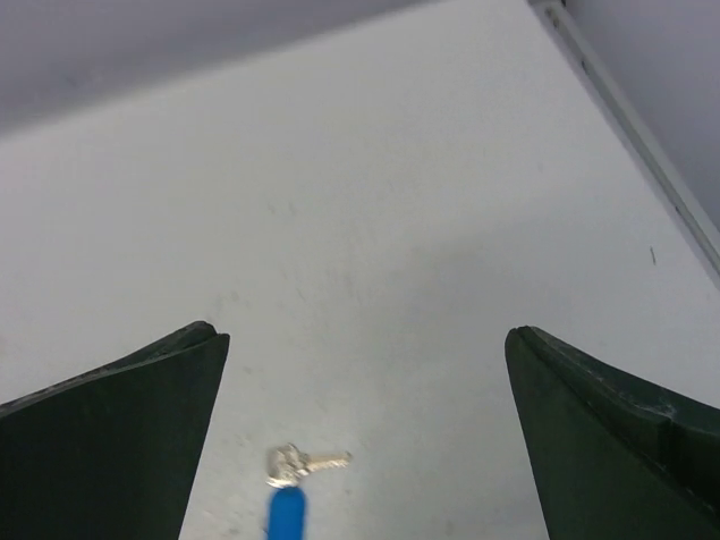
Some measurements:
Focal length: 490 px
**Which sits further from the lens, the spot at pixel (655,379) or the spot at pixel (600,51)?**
The spot at pixel (600,51)

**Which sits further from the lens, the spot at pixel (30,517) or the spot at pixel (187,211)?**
The spot at pixel (187,211)

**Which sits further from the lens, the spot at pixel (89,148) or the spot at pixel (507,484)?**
The spot at pixel (89,148)

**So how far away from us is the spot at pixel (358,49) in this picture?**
0.452 m

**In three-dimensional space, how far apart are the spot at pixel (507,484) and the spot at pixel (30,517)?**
0.278 m

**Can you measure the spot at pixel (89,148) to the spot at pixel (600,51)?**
0.471 m

